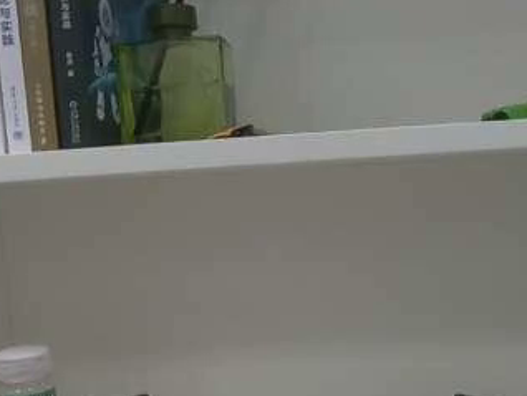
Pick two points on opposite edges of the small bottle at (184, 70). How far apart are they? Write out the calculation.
Actual size ≈ 9.4 cm
Opposite edges: (117, 75), (231, 68)
Size in the image = √((231 - 117)² + (75 - 68)²) = 114 px
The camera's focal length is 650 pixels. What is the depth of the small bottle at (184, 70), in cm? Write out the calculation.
Depth = focal length · actual size / size in the image = 650 · 9.4 / 114 = 53.6 cm
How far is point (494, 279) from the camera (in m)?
0.66
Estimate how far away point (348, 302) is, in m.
0.67
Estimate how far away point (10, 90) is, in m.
0.47
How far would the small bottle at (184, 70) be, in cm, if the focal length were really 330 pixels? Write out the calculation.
Depth = focal length · actual size / size in the image = 330 · 9.4 / 114 = 27.2 cm
